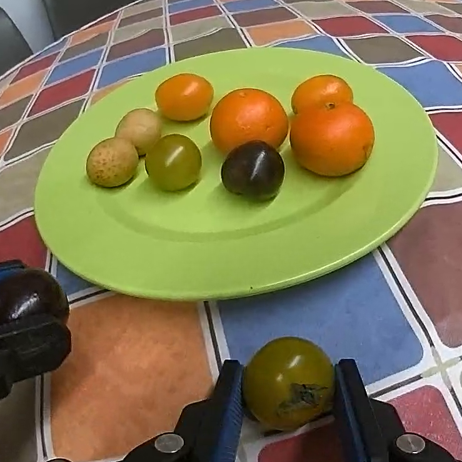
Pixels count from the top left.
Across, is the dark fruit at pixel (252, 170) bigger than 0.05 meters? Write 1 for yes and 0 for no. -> 0
